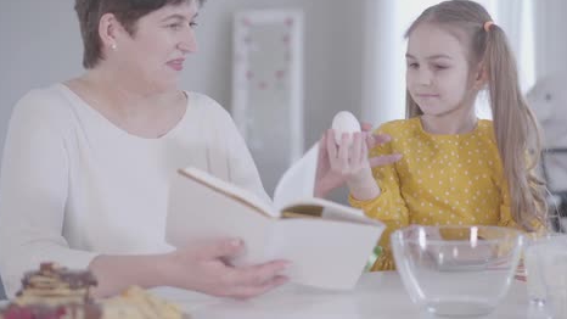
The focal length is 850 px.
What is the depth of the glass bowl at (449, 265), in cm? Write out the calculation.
Edges: (392, 251), (522, 251)
Physical span ≈ 16.3 cm
Span in the image = 522 - 392 = 130 px
Depth = focal length × physical span / span in the image = 850 × 16.3 / 130 = 106.6 cm
